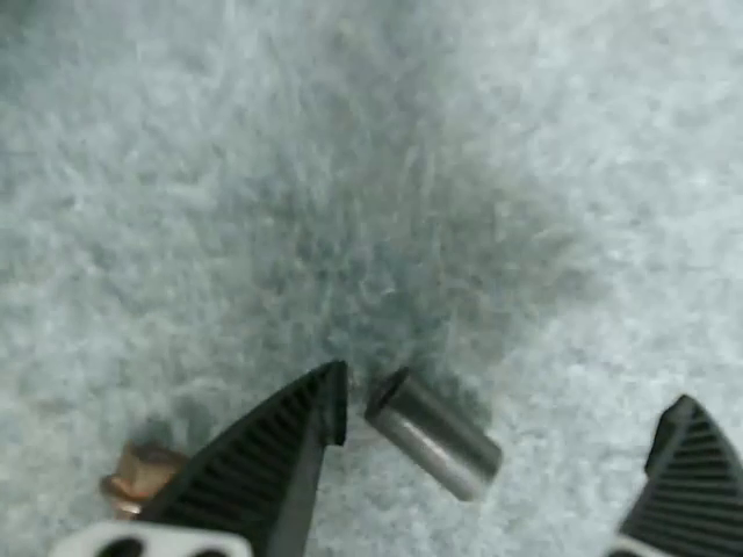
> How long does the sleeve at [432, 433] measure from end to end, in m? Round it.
0.04 m
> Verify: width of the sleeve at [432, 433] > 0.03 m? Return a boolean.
false
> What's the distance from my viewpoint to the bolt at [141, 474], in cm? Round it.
11 cm
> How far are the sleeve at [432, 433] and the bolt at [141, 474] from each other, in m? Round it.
0.07 m
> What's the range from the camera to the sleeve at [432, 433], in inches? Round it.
5 in
